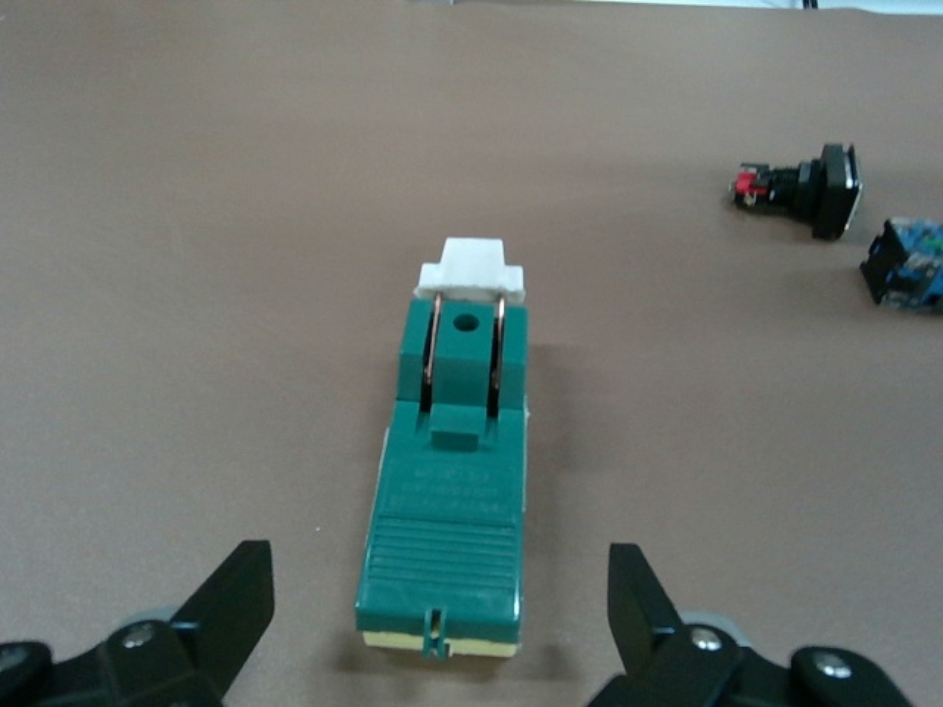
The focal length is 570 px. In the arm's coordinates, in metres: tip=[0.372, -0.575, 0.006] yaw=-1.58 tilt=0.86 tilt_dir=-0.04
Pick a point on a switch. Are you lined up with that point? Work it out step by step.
Switch: at (450, 503)
Spot straight below the gripper: (440, 575)
Offset right in the image ≈ 0.002 m
Offset up in the image ≈ 0.015 m
Image right, in the arm's axes = (cos(yaw), sin(yaw)) = (cos(-1.58), sin(-1.58)) = (-0.009, -1.000)
Image up, in the arm's axes = (-sin(yaw), cos(yaw)) = (1.000, -0.009)
Move = offset right * image right + offset up * image up = 0.002 * (-0.009, -1.000) + 0.015 * (1.000, -0.009) = (0.015, -0.002) m
Goal = tip + move = (0.372, -0.575) + (0.015, -0.002) = (0.387, -0.577) m
Distance to move = sqrt(0.015^2 + (-0.002)^2) = 0.015 m
Lined up (within 0.02 m)? 0.015 < 0.02, so yes
